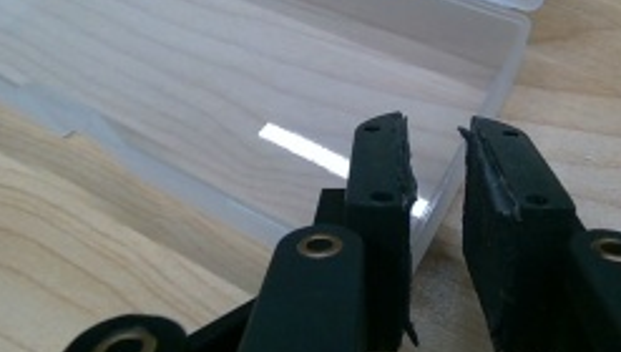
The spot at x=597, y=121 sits 0.12 meters from the camera.
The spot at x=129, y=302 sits 0.12 meters from the camera.
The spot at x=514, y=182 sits 0.08 meters from the camera.
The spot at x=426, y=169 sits 0.11 meters from the camera.
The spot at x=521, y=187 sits 0.07 meters from the camera.
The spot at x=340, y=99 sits 0.14 meters from the camera.
